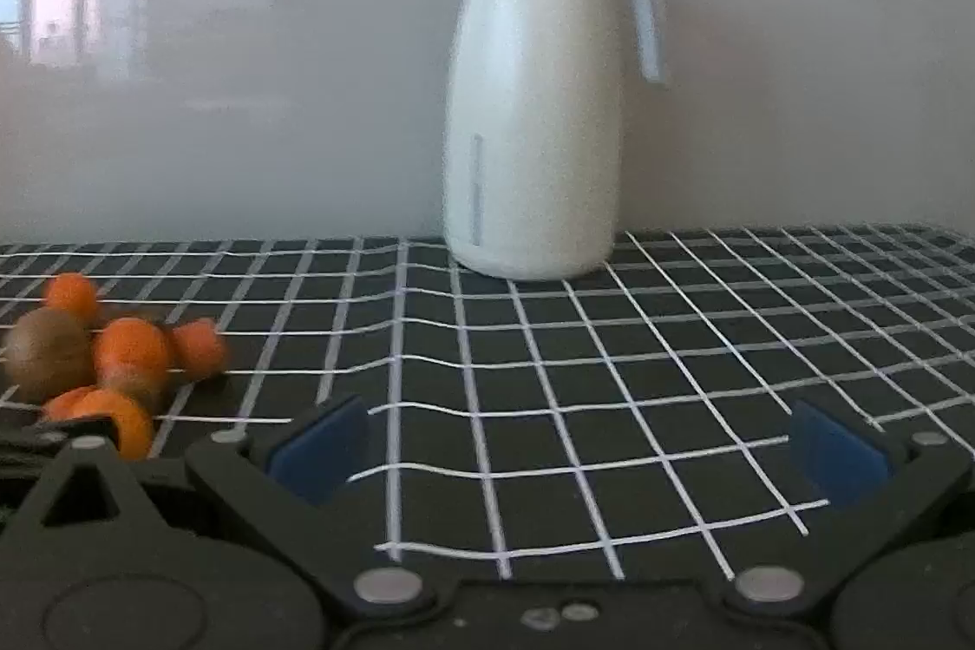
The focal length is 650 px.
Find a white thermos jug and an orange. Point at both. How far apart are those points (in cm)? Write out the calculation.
White thermos jug: at (531, 193), depth ≈ 43.2 cm
Orange: at (68, 290), depth ≈ 30.2 cm
Offset in the image plane ≈ 28.7 cm
Depth offset = 43.2 − 30.2 = 13.0 cm
Straight-line distance = √(offset in the image plane² + depth offset²) = √(28.7² + 13.0²) = 31.5 cm
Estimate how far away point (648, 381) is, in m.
0.339
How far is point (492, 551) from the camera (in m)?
0.213
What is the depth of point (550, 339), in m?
0.376
